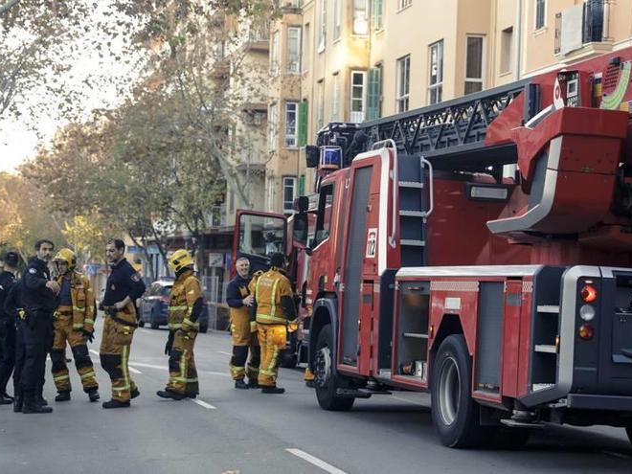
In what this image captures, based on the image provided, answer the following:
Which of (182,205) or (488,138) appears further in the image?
(182,205)

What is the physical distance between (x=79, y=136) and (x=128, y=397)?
1790 inches

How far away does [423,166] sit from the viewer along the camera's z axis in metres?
14.4

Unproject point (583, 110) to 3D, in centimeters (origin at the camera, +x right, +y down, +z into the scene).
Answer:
(210, -99, 1074)

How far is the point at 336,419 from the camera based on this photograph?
14963mm

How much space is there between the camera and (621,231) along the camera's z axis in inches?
436

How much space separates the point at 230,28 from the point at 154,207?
12775mm

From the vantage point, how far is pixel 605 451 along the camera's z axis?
12873mm

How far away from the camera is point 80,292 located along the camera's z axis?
15862 millimetres

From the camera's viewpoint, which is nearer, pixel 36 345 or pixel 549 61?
pixel 36 345

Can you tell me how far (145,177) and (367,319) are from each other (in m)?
43.7

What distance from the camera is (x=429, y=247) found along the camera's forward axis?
560 inches

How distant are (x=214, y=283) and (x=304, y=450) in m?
38.0

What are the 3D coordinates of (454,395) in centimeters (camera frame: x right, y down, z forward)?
(125, 143, 1236)

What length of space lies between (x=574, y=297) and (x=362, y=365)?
4.52 meters

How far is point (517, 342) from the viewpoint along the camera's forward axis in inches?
426

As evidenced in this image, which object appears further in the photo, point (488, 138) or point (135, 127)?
point (135, 127)

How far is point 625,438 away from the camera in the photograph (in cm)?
1471

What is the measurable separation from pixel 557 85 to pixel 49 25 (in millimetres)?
20941

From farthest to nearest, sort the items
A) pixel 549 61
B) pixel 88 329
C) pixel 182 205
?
pixel 182 205
pixel 549 61
pixel 88 329

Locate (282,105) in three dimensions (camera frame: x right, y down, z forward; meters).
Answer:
(-1.28, -4.94, 51.52)

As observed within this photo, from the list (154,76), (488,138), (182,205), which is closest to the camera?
(488,138)

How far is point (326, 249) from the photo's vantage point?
16.4 m
